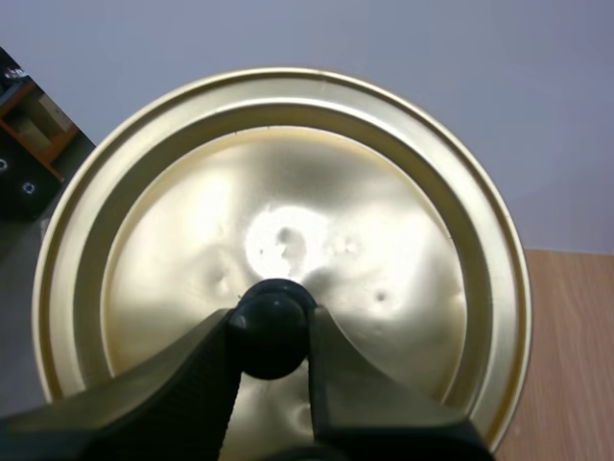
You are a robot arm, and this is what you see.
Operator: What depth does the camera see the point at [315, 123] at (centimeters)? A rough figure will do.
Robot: About 16 centimeters
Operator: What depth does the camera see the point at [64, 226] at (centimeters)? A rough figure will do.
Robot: About 15 centimeters
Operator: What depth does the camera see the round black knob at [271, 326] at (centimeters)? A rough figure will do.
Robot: About 11 centimeters
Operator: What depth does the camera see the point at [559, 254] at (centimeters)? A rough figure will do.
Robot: About 43 centimeters
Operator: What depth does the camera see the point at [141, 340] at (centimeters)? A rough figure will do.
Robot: About 15 centimeters
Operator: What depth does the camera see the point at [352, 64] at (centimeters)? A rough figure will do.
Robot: About 29 centimeters
